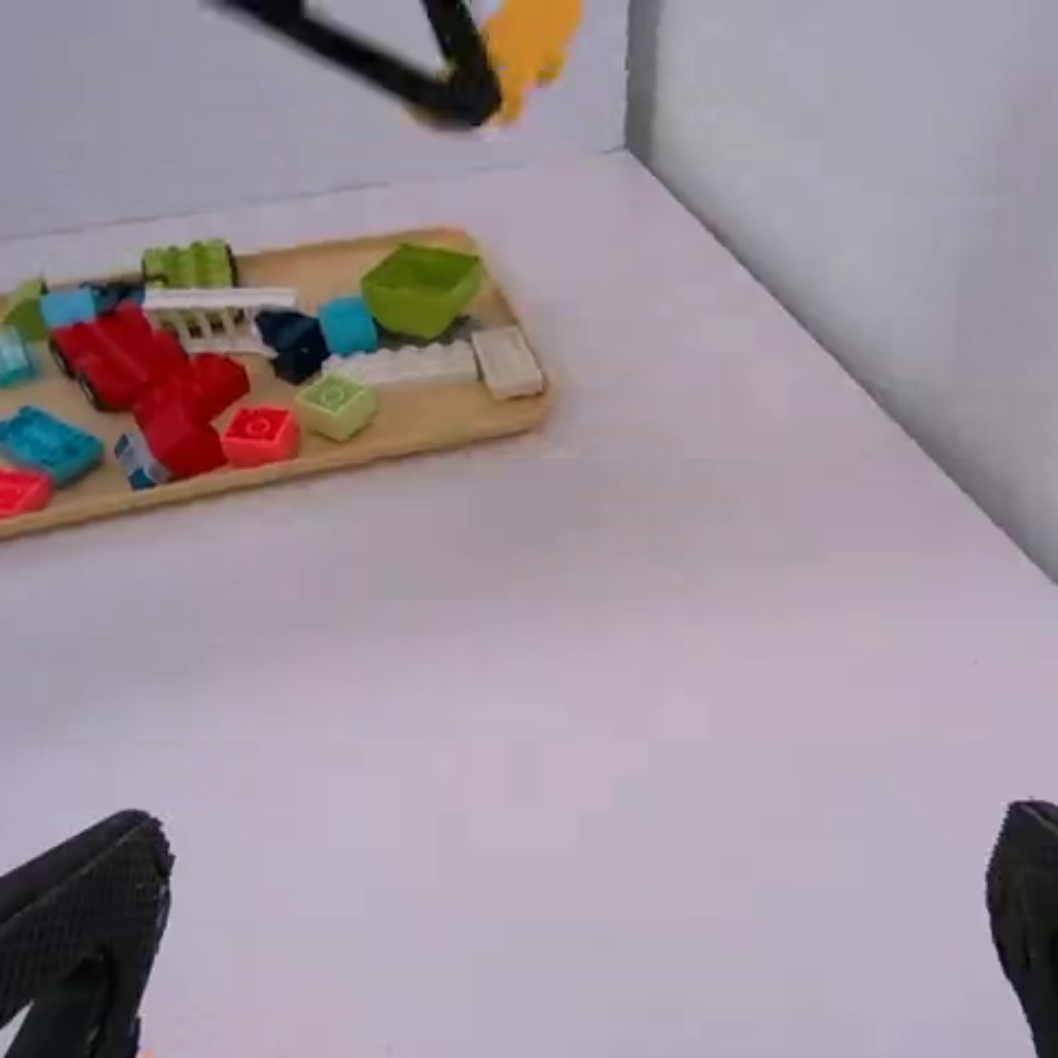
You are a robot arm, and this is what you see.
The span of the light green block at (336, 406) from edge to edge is 4.5 cm.
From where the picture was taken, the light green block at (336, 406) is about 50.0 cm away.
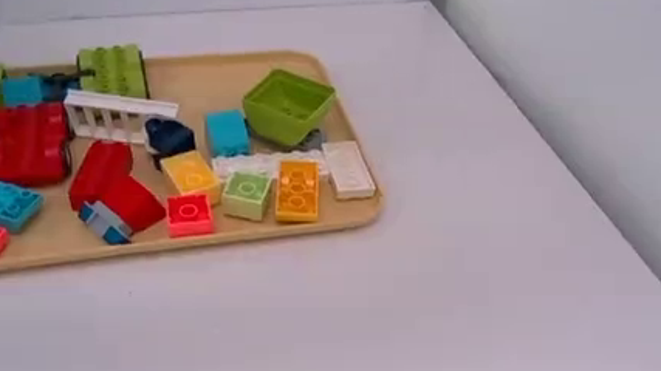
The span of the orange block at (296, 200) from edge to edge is 3.2 cm.
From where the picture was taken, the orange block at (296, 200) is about 47.4 cm away.
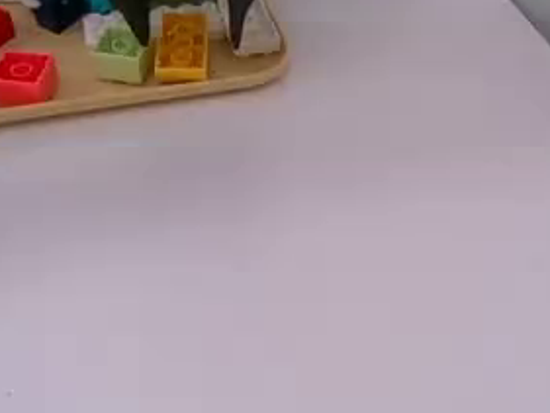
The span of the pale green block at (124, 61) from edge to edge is 3.8 cm.
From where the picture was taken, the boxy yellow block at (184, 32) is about 51.5 cm away.
